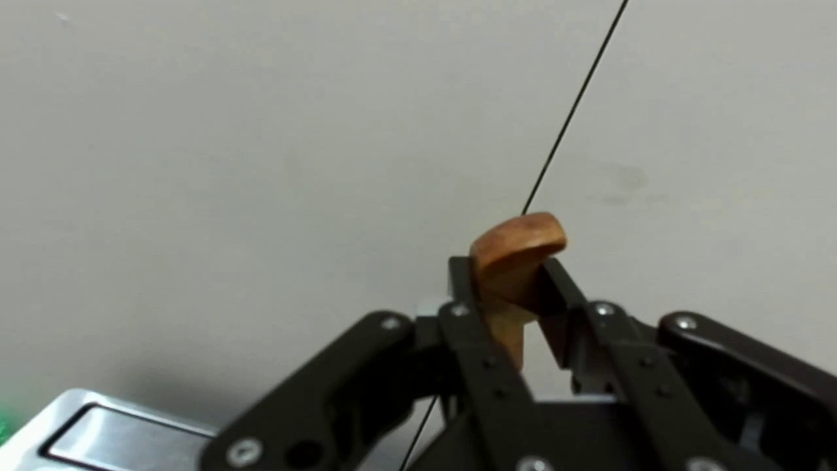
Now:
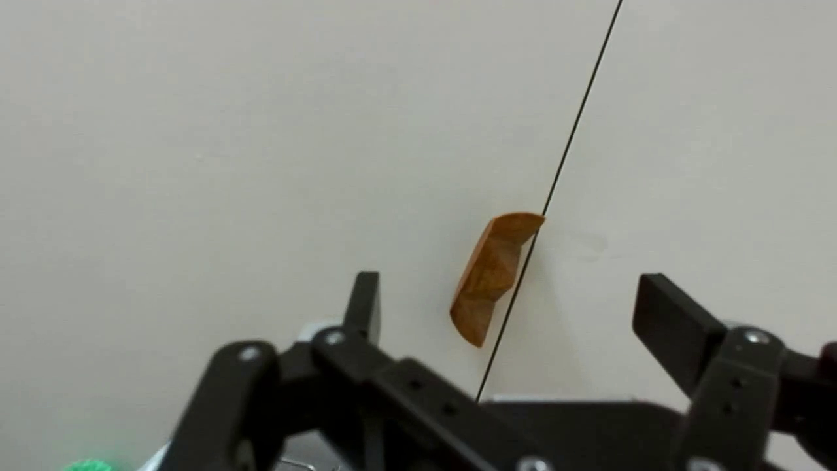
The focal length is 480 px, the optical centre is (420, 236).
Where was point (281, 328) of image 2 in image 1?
[197, 262]
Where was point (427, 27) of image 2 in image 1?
out of view
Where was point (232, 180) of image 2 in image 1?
[113, 53]
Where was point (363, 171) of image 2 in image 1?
[305, 52]
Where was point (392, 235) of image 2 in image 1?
[346, 149]
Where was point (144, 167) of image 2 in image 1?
out of view
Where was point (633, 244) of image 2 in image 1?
[675, 182]
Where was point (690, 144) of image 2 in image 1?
[783, 41]
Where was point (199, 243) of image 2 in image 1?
[75, 142]
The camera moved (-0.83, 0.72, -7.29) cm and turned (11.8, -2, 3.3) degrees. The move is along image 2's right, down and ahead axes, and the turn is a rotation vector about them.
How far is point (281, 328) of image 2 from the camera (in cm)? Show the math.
In image 1: (197, 262)
Lens distortion: small
With the camera's turn undone = (197, 262) rotated by (-11.8, 2, -3.3) degrees = (214, 375)
Parallax in x = 214 - 281 = -67 px
Pixels from centre = 214 - 420 = -206 px
Depth = (focal length * move right - pixels from centre * move ahead) / parallax = (480 * (-0.83) - (-206) * (-7.29)) / (-67) = (-398.4 - 1501.74) / (-67) = -1900.14 / (-67) = 28.4 cm
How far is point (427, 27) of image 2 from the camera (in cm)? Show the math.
In image 1: out of view, so can't triangulate
Depth by eye ≈ 25.5 cm
